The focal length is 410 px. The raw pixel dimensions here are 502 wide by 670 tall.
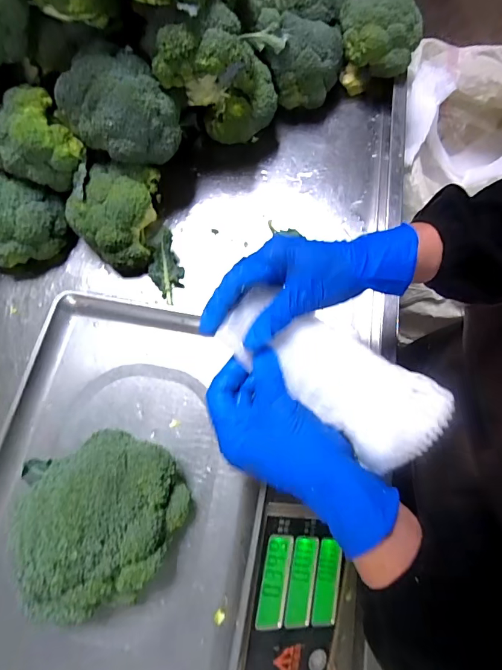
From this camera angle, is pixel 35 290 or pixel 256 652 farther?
pixel 35 290

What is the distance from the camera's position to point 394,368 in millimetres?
298

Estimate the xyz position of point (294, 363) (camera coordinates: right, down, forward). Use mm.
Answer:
(36, 20, 324)

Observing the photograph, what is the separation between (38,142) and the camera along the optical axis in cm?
45.7

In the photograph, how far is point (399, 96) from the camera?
0.561m

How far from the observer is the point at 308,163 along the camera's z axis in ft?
1.932

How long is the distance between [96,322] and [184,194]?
0.836 ft

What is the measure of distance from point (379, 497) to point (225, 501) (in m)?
0.166

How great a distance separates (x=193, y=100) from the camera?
494mm

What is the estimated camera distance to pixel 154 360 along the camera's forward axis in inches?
16.97

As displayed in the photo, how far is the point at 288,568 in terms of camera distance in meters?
0.423

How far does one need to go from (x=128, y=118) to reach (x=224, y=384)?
31.8 centimetres

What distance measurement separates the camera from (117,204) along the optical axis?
48.5 cm

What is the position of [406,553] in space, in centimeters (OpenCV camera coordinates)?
(10.4, 14.0, 27.9)

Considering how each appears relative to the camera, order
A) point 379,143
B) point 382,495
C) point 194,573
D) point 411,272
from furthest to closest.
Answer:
point 379,143
point 194,573
point 411,272
point 382,495

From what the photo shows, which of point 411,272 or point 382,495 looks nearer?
point 382,495

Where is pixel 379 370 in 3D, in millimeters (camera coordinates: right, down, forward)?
(97, 24, 301)

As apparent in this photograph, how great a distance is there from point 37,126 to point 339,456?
0.464 m

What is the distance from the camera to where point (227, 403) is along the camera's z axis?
32.0 centimetres

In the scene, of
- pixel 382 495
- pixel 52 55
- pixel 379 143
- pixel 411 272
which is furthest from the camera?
pixel 379 143

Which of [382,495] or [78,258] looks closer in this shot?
[382,495]

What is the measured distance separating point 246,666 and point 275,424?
235 millimetres

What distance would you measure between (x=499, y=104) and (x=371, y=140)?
428 mm
